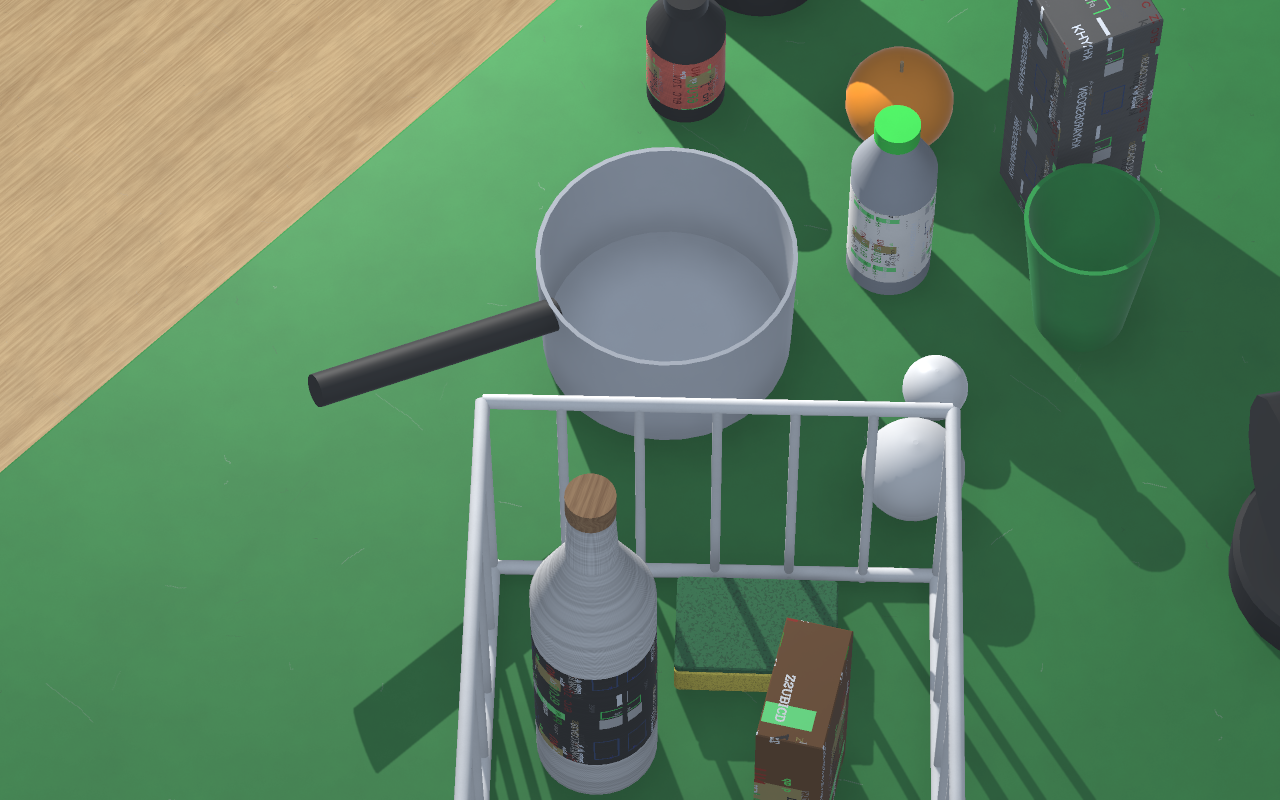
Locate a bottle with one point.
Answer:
(892, 205)

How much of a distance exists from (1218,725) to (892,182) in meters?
0.406

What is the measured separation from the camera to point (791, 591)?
2937mm

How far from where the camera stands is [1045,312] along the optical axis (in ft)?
9.973

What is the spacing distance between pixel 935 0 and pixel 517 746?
2.126 ft

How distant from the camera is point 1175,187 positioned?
123.49 inches

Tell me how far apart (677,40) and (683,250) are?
140 mm

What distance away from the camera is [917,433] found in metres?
2.957

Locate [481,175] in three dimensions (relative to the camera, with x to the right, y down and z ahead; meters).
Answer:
(-0.108, -0.152, 3.145)

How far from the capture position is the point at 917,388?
301.0cm

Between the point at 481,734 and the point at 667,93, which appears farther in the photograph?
the point at 667,93

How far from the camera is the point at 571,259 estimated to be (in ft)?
10.128

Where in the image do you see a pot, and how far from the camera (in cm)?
(637, 294), 308.8 cm

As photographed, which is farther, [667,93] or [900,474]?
[667,93]

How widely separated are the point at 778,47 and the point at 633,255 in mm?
202

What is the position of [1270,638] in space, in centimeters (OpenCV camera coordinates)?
(40.0, 15.1, 294.0)

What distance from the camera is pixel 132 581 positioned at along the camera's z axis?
297.8cm

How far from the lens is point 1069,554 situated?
9.794ft
